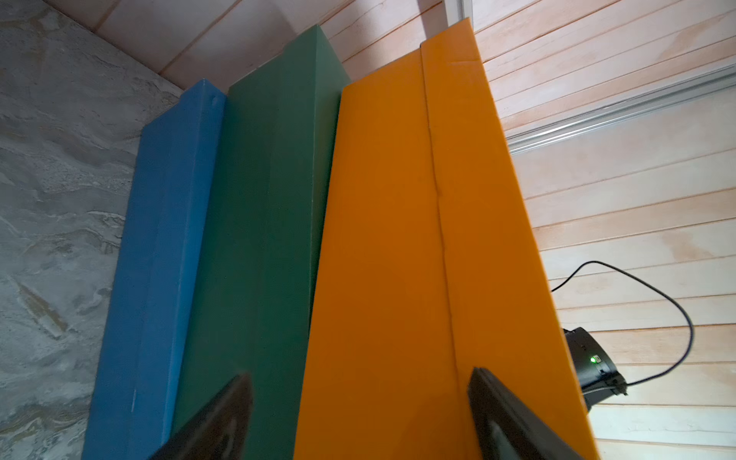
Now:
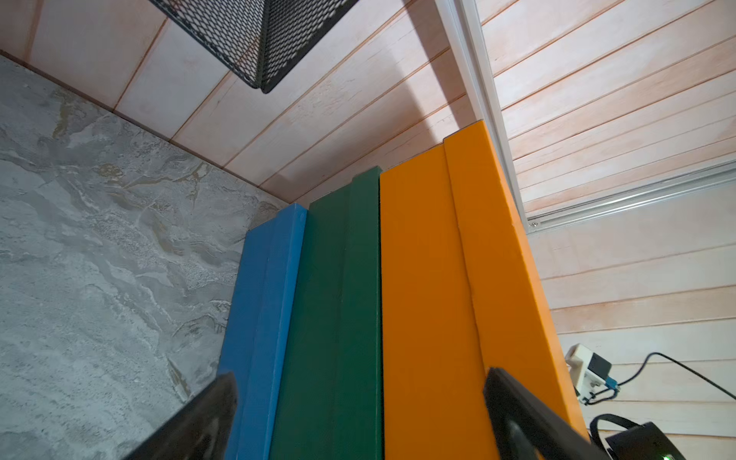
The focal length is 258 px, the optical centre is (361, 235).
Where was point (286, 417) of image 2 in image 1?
[199, 337]
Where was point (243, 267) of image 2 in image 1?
[139, 171]
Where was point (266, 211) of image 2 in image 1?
[171, 104]
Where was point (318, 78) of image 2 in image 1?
out of view
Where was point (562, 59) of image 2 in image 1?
out of view
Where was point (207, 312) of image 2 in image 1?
[85, 226]
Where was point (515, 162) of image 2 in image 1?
hidden
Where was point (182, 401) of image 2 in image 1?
[55, 337]
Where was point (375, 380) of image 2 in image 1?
[309, 274]
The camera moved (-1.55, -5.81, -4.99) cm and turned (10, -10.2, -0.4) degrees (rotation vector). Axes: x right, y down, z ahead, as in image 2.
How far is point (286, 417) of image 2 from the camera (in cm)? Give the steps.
Same point in image 1: (199, 337)
Lens distortion: small, but non-square pixels can throw off triangulation
Estimated depth ~ 24.6 cm
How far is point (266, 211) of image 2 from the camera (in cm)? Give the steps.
Same point in image 1: (171, 104)
Lens distortion: small, but non-square pixels can throw off triangulation
Estimated depth ~ 45.9 cm
